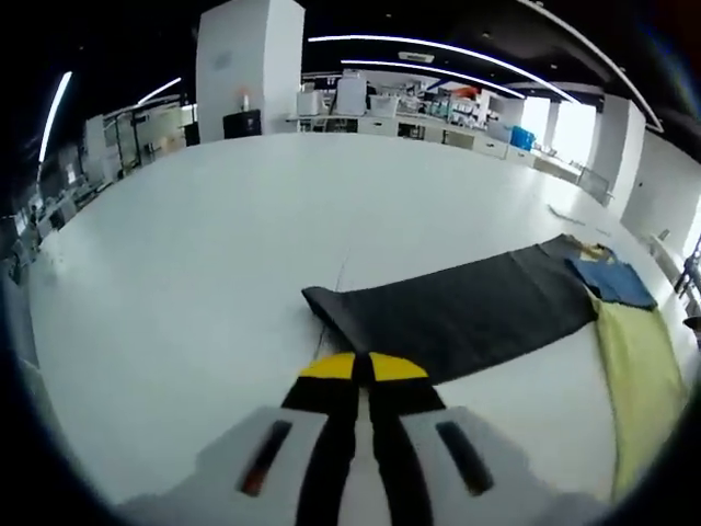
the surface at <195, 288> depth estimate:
7.3 inches
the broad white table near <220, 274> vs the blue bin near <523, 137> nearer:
the broad white table
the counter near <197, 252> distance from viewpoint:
9.0 inches
